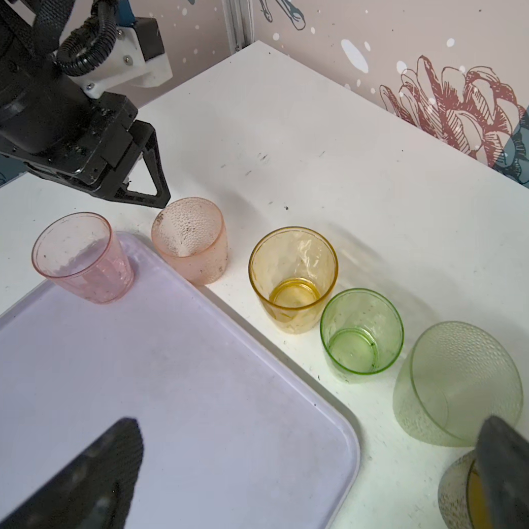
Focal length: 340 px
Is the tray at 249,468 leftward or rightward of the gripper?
Left
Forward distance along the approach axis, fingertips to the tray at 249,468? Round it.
0.13 metres
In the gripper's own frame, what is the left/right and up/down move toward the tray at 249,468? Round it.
Left: 0.05 metres, down: 0.23 metres
